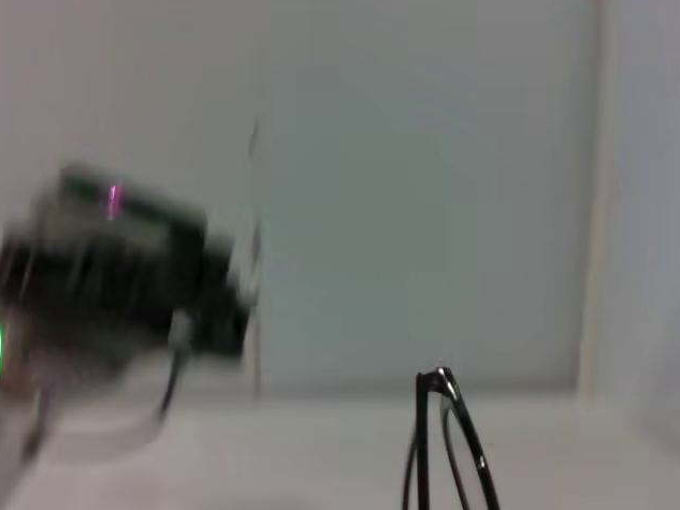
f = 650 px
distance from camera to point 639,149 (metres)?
0.649 m
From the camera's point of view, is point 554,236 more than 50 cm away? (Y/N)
Y
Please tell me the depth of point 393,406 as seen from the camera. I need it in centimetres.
71.2 cm
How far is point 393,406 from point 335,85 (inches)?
14.0 in
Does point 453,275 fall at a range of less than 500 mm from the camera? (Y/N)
N
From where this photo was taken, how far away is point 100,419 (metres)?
0.642 m
